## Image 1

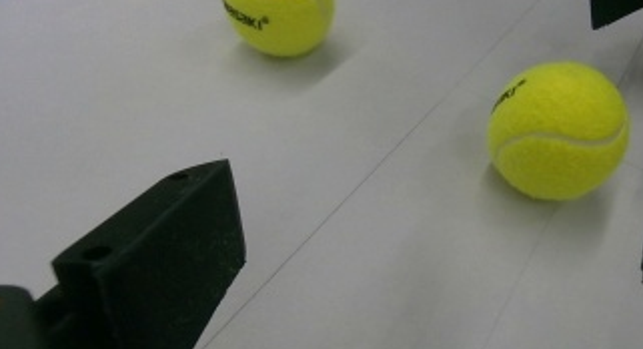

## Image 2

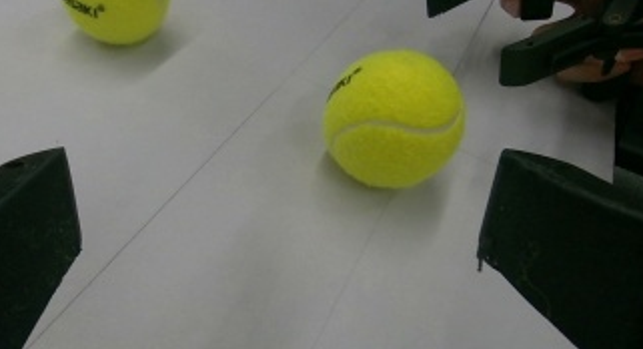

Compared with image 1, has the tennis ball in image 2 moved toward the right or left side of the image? left
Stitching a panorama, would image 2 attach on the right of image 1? yes
